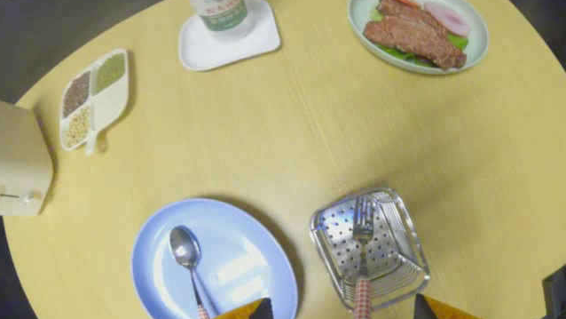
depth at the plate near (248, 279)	0.302 m
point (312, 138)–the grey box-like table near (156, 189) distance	No grey box-like table in this image
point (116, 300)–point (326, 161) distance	0.376 m
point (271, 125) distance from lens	0.355 m
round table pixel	(328, 127)
